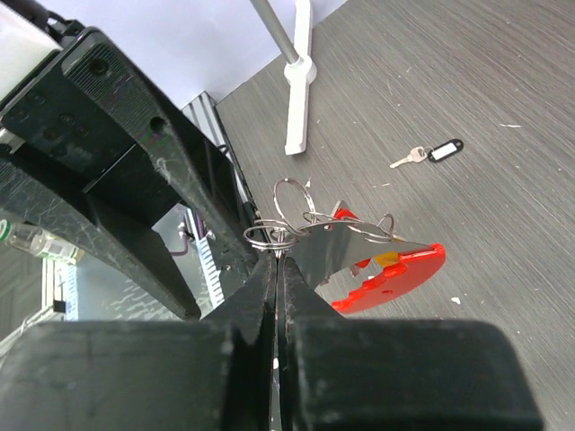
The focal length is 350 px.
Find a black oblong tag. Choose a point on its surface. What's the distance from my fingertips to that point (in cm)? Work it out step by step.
Where the fingertips would meet: at (277, 261), depth ≈ 14.9 cm
Black oblong tag: at (452, 147), depth ≈ 48.1 cm
Ahead = object depth - fingertip depth = 48.1 - 14.9 = 33.2 cm
Right of the fingertips ≈ 23.5 cm
Down from the fingertips ≈ -11.6 cm
Straight-line distance = sqrt(ahead^2 + right^2 + down^2) = sqrt(33.2^2 + 23.5^2 + (-11.6)^2) = 42.3 cm
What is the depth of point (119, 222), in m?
0.189
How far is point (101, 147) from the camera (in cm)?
17.7
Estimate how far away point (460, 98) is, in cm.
50.4
